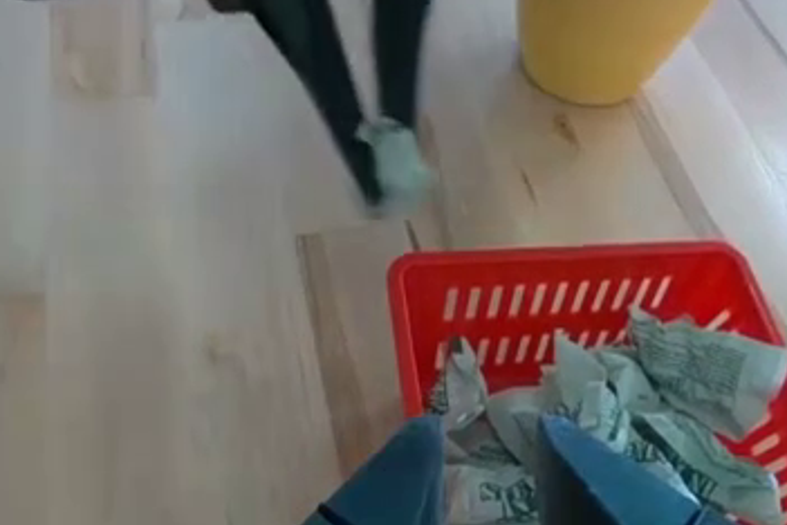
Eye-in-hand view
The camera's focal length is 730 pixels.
<question>For the log: distance between the basket near column 496, row 299 and the paper near column 716, row 371?</question>
<answer>6.8cm</answer>
<question>What is the longest measurement of the paper near column 716, row 371?</question>
<answer>3.9cm</answer>
<question>What width must the gripper clear to close on the paper near column 716, row 371?</question>
<answer>2.5cm</answer>
<question>Please report the distance between the lens and the basket near column 496, row 299.</question>
<answer>22.6cm</answer>
<question>Tell me the distance from the viewpoint to the paper near column 716, row 371.</question>
<answer>21.1cm</answer>
